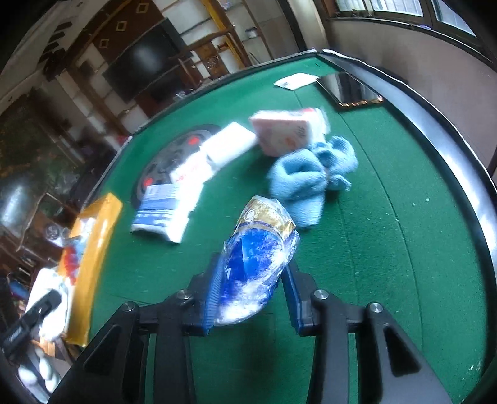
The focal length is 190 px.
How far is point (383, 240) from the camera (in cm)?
12.1
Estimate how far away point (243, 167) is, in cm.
23.8
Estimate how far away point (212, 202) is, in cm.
22.6
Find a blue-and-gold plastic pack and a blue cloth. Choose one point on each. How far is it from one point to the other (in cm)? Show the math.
Blue-and-gold plastic pack: at (257, 248), depth ≈ 9.7 cm
Blue cloth: at (310, 173), depth ≈ 14.3 cm
Offset in the image plane ≈ 6.5 cm
Depth offset = 14.3 − 9.7 = 4.6 cm
Straight-line distance = √(offset in the image plane² + depth offset²) = √(6.5² + 4.6²) = 8.0 cm
